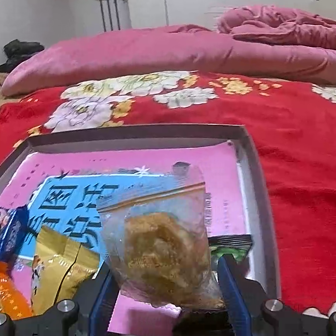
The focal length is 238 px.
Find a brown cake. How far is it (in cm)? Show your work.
Pixel: (162, 244)
Opposite edges: (105, 248), (206, 234)
Apparent size = √((206 − 105)² + (248 − 234)²) = 102 px
Real size ≈ 4.5 cm
Depth = focal length × real size / apparent size = 238 × 4.5 / 102 = 10.5 cm
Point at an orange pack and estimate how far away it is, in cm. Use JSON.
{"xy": [2, 294], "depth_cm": 9.3}
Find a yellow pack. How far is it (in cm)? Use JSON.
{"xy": [57, 271], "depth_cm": 9.8}
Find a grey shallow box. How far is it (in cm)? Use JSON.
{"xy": [262, 198], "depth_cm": 18.1}
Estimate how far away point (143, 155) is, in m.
0.279
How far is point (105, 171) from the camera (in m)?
0.263
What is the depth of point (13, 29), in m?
1.516
